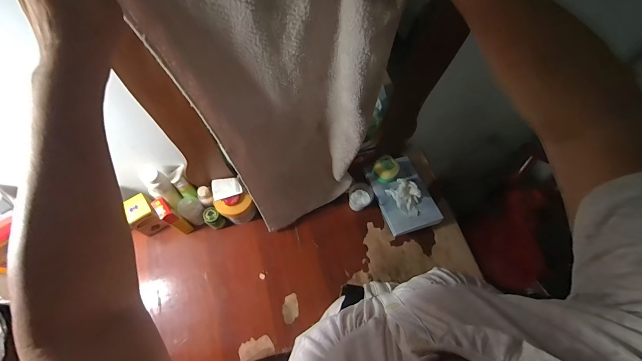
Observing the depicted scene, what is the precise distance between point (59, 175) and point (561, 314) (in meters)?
0.393

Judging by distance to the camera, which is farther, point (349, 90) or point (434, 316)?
point (349, 90)

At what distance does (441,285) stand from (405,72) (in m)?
0.504

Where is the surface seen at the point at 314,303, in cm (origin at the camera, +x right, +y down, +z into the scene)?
(-1.5, 29.7, 68.5)

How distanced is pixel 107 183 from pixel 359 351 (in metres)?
0.274

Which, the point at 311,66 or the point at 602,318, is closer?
the point at 602,318

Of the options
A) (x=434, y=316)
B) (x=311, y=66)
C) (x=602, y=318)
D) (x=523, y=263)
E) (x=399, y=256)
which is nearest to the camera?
(x=602, y=318)

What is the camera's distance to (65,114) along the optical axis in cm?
22.9

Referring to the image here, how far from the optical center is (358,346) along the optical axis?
26.7 centimetres

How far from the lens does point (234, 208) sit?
2.261 ft

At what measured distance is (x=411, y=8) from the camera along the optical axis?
0.554 meters

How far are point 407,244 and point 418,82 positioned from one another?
16.30 inches

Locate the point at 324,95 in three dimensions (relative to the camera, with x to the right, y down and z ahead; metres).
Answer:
(0.006, -0.148, 0.495)

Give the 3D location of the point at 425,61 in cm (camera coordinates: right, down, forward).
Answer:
(21.8, -24.8, 59.3)

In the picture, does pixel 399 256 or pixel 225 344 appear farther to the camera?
pixel 399 256

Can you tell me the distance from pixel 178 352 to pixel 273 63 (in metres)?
0.642

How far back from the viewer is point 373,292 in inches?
18.25

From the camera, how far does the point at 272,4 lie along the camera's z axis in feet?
1.059

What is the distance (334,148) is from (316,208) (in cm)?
23.7

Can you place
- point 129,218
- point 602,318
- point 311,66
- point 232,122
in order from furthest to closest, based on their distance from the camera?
point 129,218 > point 232,122 > point 311,66 > point 602,318

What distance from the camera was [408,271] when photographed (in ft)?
2.393

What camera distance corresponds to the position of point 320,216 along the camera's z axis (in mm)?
788

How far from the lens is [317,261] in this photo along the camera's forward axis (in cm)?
73.2
